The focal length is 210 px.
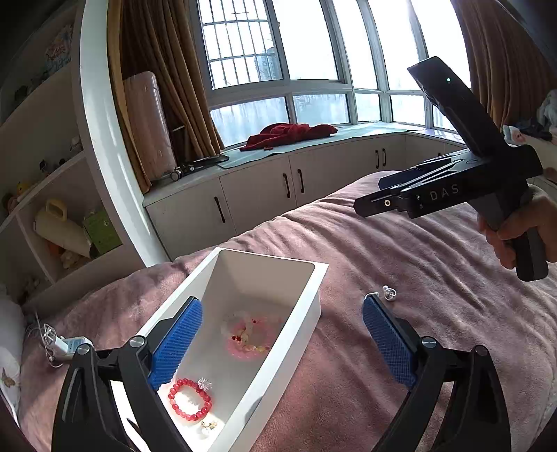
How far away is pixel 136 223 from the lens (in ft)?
1.99

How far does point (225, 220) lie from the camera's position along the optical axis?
98.2cm

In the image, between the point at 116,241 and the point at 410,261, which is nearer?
the point at 410,261

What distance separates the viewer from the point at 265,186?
99.9 centimetres

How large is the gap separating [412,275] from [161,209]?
3.003 feet

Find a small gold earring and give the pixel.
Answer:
(209, 425)

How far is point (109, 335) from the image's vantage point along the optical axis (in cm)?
30.7

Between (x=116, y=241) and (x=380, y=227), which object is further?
(x=116, y=241)

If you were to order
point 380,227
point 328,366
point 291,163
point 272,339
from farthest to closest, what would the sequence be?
point 291,163 → point 380,227 → point 272,339 → point 328,366

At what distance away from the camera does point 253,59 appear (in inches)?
45.57

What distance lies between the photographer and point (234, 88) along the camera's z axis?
119.8cm

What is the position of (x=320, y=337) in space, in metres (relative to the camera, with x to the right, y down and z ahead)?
(0.055, 0.135, 0.274)

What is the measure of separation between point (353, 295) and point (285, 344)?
6.97 inches

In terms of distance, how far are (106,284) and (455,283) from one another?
34.43 inches

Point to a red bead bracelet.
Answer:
(190,400)

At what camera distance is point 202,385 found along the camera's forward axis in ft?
0.77

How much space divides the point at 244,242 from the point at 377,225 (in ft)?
1.00

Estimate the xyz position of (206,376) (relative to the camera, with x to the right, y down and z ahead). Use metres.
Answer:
(-0.106, 0.196, 0.248)

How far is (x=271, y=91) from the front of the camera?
1328 mm

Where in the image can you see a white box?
[306,313]
